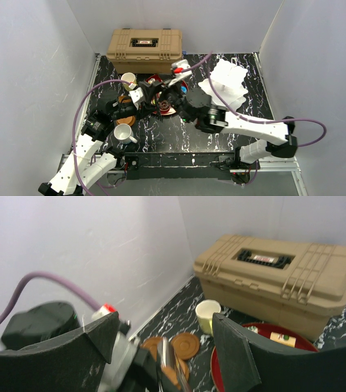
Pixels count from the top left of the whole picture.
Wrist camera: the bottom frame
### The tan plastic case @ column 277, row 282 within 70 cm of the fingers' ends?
yes

